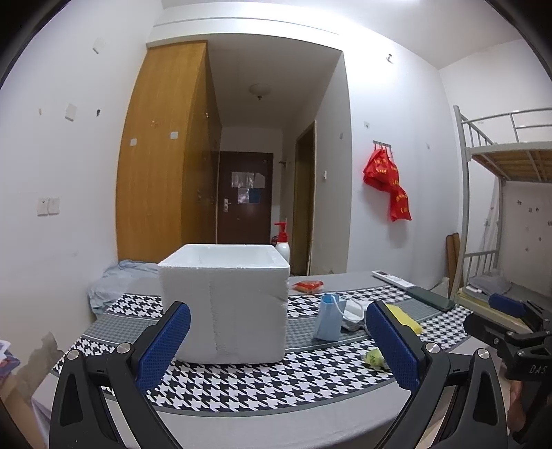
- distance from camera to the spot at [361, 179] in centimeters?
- approx. 152 cm
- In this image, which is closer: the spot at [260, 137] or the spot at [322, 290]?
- the spot at [322, 290]
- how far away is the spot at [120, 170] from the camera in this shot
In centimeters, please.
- approx. 126 cm
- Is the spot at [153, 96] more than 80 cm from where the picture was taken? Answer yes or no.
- yes
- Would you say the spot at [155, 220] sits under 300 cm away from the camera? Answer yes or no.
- yes
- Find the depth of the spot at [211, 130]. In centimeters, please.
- approx. 250 cm
